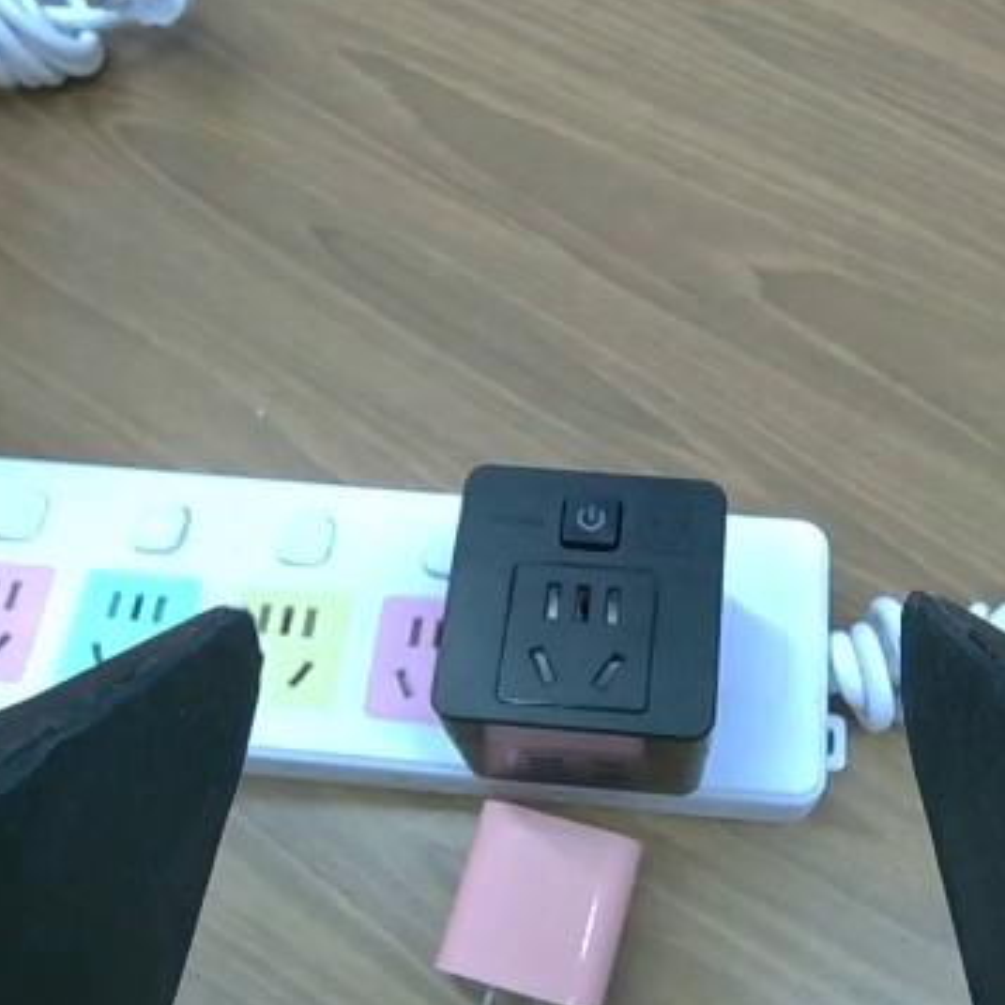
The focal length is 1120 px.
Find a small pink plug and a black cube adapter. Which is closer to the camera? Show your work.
Small pink plug: pixel (541, 907), depth ~ 26.7 cm
Black cube adapter: pixel (584, 626), depth ~ 23.4 cm
Depths: 23.4 < 26.7
Closer: black cube adapter
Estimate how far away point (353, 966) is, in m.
0.29
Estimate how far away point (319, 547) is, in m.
0.31
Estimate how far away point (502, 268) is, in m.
0.38
